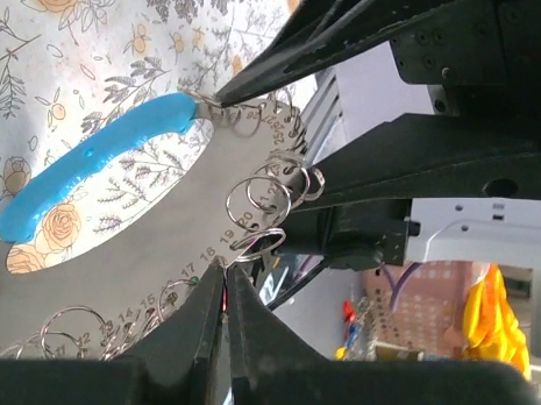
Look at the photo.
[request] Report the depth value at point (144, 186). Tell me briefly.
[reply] Looks like 12.5 in.
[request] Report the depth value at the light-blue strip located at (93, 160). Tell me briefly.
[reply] Looks like 8.3 in.
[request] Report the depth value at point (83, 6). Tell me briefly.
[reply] Looks like 10.5 in.
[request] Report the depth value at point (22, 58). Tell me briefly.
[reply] Looks like 9.1 in.
